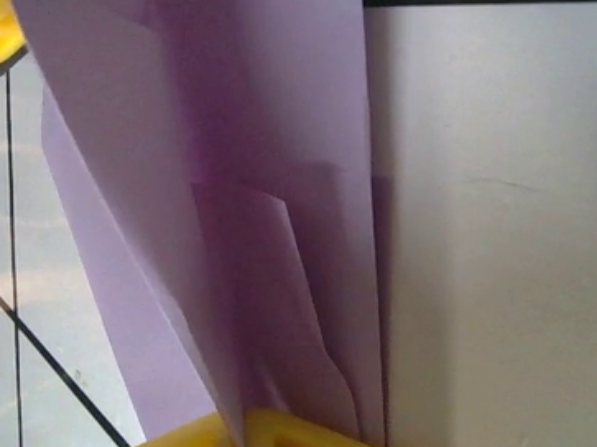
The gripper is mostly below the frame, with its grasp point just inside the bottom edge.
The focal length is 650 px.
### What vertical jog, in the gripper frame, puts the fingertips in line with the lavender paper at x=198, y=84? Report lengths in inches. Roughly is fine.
2in up

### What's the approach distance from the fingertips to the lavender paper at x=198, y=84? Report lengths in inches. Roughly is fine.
about 1in

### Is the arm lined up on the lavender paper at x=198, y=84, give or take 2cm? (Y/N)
N

